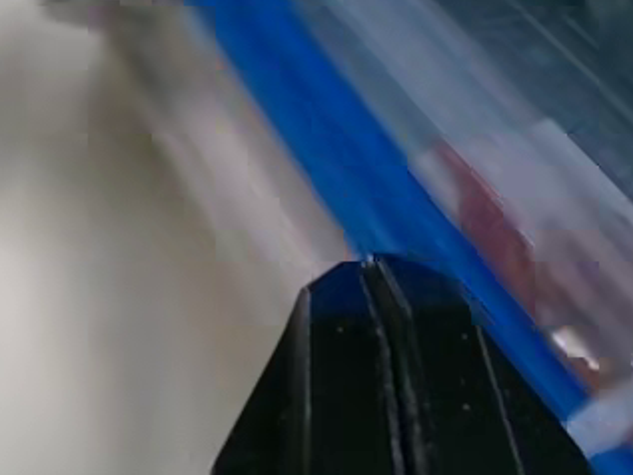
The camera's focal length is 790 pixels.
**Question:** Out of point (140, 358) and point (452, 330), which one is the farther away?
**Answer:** Point (140, 358)

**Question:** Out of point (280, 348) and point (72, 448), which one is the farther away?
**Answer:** Point (72, 448)

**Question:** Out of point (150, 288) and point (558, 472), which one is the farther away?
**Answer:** Point (150, 288)

